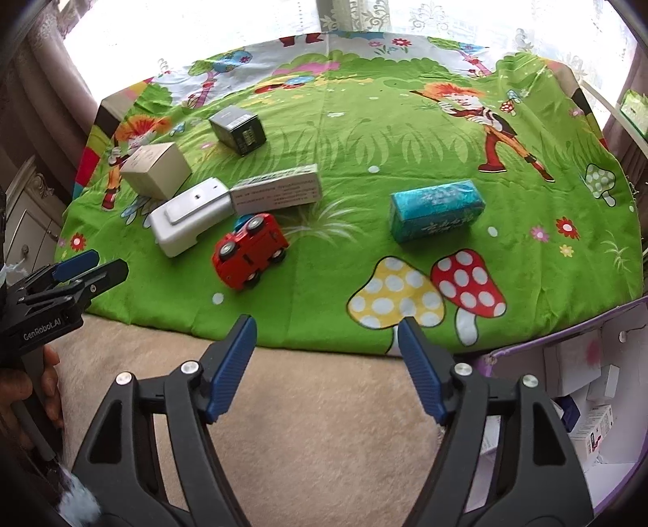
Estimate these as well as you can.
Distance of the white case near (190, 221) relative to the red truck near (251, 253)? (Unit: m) 0.078
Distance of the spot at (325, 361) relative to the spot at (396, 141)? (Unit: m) 0.228
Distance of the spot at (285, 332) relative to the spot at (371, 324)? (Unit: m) 0.056
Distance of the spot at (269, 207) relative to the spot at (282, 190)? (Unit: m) 0.018
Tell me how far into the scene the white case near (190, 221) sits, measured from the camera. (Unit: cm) 19.5
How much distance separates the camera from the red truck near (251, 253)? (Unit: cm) 16.9
